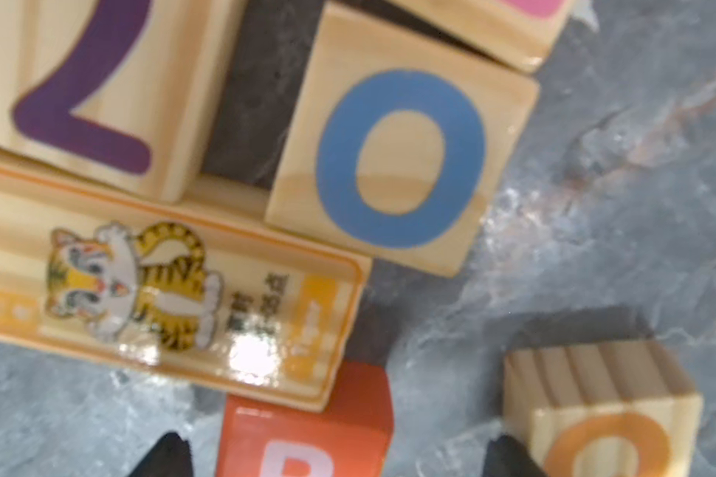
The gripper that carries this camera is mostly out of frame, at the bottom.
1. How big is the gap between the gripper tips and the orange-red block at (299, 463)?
13 millimetres.
